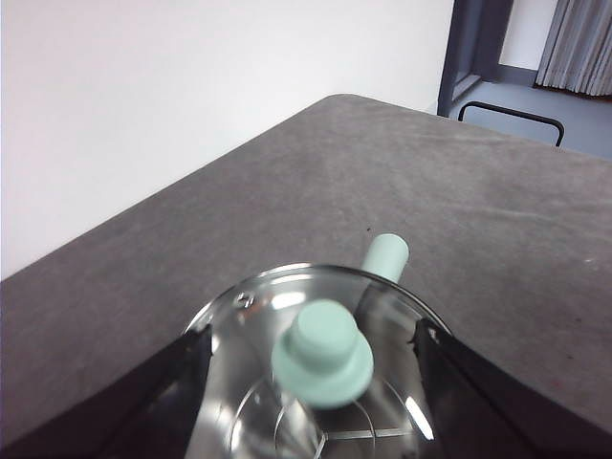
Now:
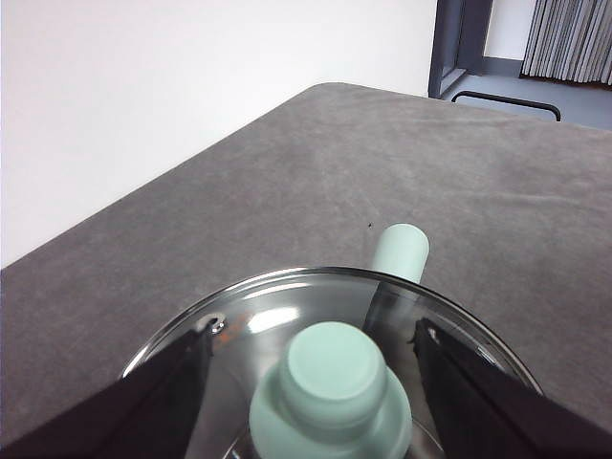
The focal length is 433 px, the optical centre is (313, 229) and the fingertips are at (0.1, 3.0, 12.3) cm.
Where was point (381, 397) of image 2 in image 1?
[352, 348]
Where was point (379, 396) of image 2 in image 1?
[351, 347]
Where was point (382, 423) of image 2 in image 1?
[352, 364]
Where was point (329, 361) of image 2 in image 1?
[322, 324]
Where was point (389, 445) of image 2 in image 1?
[356, 377]
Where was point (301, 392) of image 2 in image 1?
[305, 340]
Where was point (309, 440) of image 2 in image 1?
[308, 371]
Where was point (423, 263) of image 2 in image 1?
[402, 267]
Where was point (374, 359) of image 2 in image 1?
[349, 324]
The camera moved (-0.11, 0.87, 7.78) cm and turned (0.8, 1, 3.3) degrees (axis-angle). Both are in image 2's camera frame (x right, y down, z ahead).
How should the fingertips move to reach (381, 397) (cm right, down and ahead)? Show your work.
Match in image 1: (352, 348)
Lens distortion: small
Without the rotation = (352, 348) rotated by (-0.8, -1, -3.3) degrees = (352, 352)
Shift in y = 352 - 397 = -45 px
Pixels from centre = 352 - 229 = 123 px
Depth = (focal length * move down - pixels from centre * move ahead) / shift = (433 * 0.87 - 123 * 7.78) / (-45) = (376.71 - 956.94) / (-45) = -580.23 / (-45) = 12.9 cm
Right of the camera = (x - centre x) * depth / focal length = (381 - 313) * 12.9 / 433 = 2.0 cm
Down from the camera = (y - centre y) * depth / focal length = (397 - 229) * 12.9 / 433 = 5.0 cm
Offset = (right, down, depth) - fingertips = (2.0, 5.0, 12.9) - (0.1, 3.0, 12.3) = (1.9, 2.0, 0.6) cm
If I closed now, would that point be between the fingertips? no
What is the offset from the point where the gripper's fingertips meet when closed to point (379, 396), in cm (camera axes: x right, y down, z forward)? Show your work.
Match in image 1: (351, 347)
Lens distortion: small
Without the rotation = (351, 347) rotated by (-0.8, -1, -3.3) degrees = (350, 351)
Shift in y = 351 - 396 = -45 px
Pixels from centre = 351 - 229 = 122 px
Depth = (focal length * move down - pixels from centre * move ahead) / shift = (433 * 0.87 - 122 * 7.78) / (-45) = (376.71 - 949.16) / (-45) = -572.45 / (-45) = 12.7 cm
Right of the camera = (x - centre x) * depth / focal length = (379 - 313) * 12.7 / 433 = 1.9 cm
Down from the camera = (y - centre y) * depth / focal length = (396 - 229) * 12.7 / 433 = 4.9 cm
Offset = (right, down, depth) - fingertips = (1.9, 4.9, 12.7) - (0.1, 3.0, 12.3) = (1.8, 1.9, 0.4) cm
If I closed now, would that point be between the fingertips? no
